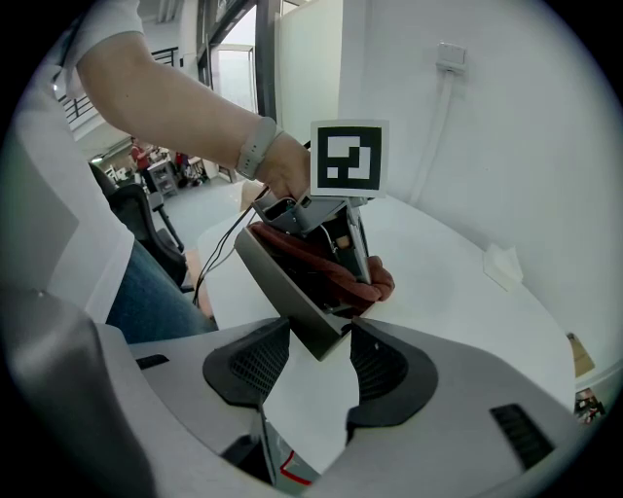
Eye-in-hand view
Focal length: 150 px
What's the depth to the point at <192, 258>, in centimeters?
Approx. 63.6 centimeters.

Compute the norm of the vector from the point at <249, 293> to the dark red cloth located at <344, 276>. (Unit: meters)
Approx. 0.173 meters.

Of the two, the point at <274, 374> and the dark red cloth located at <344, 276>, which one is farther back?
The dark red cloth located at <344, 276>.

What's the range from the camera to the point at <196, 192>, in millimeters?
Approx. 2201 millimeters.

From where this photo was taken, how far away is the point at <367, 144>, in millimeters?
Approx. 95 millimeters.

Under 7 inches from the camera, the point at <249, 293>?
No.

